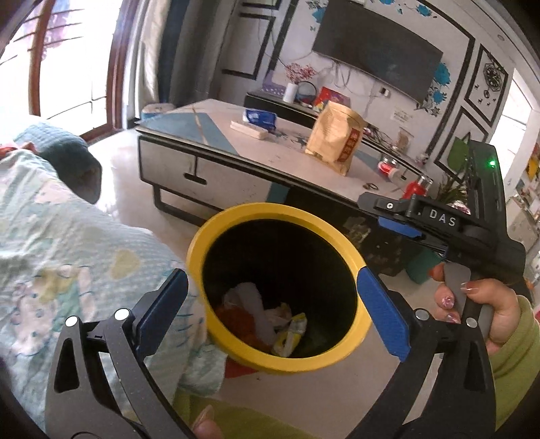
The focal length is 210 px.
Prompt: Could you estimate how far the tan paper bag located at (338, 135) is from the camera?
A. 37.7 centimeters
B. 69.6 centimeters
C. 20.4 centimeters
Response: B

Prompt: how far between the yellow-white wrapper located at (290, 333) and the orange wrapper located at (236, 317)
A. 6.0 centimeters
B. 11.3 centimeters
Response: B

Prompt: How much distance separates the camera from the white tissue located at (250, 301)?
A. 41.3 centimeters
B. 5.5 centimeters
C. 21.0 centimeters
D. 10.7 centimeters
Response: A

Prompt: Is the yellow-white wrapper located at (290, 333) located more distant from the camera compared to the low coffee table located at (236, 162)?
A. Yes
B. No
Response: B

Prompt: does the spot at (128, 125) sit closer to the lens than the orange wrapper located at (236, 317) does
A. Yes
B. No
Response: B

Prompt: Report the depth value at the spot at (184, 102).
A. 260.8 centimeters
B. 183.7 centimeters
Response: B

